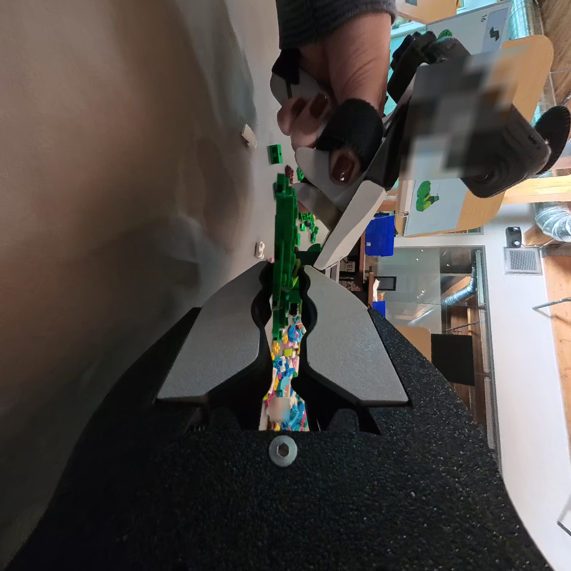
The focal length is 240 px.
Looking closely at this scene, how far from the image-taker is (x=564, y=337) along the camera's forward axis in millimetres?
2982

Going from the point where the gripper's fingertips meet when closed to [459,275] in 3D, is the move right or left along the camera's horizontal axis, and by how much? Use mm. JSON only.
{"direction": "right", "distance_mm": 2704}

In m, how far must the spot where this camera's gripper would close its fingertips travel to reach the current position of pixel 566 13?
6.735

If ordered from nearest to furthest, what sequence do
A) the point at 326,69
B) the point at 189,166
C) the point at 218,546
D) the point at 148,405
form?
the point at 218,546 < the point at 148,405 < the point at 189,166 < the point at 326,69

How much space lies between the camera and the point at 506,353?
10.446ft

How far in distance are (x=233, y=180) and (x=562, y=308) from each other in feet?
15.155

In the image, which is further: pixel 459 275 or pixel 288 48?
pixel 459 275

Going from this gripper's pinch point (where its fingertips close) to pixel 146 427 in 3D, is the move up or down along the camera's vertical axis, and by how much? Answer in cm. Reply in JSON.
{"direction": "down", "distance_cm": 4.3}

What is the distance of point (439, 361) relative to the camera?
1.518 meters

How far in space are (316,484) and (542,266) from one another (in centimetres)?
473.6

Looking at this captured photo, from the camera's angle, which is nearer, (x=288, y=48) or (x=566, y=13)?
(x=288, y=48)

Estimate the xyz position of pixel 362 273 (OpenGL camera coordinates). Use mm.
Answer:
(613, 95, -1897)

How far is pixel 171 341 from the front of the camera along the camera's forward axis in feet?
0.257

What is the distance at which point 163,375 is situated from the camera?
0.223ft

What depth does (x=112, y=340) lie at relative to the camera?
3.63 inches

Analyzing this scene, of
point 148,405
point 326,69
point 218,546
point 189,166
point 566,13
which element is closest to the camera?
point 218,546

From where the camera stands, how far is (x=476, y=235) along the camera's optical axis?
363.2 centimetres

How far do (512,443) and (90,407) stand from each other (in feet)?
14.663

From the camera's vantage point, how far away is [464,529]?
4.0cm

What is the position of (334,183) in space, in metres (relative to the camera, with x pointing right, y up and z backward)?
(0.029, 0.061, -0.143)

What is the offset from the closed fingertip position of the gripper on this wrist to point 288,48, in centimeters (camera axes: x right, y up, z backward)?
(0.1, 14.5, -1.4)

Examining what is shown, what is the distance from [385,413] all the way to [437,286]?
431.8 centimetres

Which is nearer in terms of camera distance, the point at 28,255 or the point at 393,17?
the point at 28,255

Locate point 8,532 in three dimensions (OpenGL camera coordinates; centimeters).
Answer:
(-7.7, -6.9, -6.7)

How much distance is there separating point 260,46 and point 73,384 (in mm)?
261

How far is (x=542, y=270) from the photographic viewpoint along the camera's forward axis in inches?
127.62

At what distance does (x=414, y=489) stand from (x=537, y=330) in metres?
4.521
